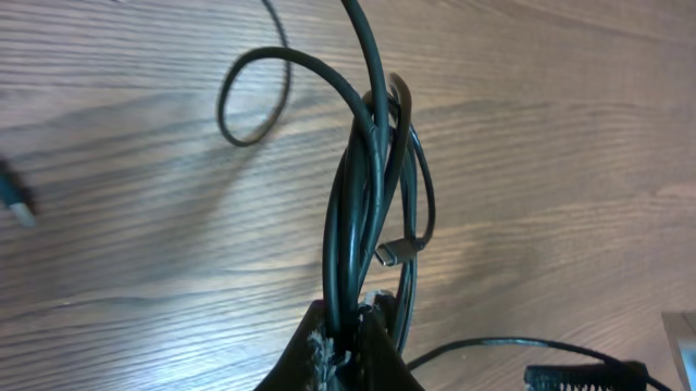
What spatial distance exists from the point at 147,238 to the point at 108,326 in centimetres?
6.0

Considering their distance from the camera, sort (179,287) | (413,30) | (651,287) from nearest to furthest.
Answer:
(179,287)
(413,30)
(651,287)

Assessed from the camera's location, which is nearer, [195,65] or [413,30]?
[195,65]

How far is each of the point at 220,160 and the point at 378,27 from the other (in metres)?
0.161

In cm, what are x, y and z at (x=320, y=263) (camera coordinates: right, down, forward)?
(-2.3, 5.3, 28.1)

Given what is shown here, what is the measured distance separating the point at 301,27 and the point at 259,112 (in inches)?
2.72

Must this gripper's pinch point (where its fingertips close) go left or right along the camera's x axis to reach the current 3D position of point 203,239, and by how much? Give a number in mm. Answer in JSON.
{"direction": "left", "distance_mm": 98}

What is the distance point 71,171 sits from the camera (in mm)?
203

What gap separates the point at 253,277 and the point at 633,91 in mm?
515

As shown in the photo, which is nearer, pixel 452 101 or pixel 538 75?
pixel 452 101

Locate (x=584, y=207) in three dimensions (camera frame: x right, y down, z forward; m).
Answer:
(0.290, 0.015, 0.432)

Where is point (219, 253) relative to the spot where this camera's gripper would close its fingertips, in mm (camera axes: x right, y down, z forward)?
(-89, 6, 150)

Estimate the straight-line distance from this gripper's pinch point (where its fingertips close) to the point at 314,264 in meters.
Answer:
0.187

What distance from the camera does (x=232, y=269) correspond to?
0.823ft

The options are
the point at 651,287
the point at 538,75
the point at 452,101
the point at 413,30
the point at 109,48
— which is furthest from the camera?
the point at 651,287

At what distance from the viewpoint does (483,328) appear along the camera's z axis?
1.236 feet

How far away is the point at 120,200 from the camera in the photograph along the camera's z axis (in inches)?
8.46

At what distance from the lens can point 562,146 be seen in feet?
1.308

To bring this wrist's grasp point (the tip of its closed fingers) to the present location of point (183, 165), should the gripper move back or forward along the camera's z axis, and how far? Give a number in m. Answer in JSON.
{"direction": "forward", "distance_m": 0.133}

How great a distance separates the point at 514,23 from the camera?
1.129ft

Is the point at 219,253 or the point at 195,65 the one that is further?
the point at 219,253

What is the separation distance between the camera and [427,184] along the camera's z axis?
1.032ft

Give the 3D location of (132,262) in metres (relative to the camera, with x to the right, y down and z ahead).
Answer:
(-0.137, 0.042, 0.222)

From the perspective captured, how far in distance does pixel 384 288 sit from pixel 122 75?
0.813ft

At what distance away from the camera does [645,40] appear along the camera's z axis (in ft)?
1.473

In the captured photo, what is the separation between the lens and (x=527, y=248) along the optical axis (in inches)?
15.46

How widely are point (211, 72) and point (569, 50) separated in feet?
1.232
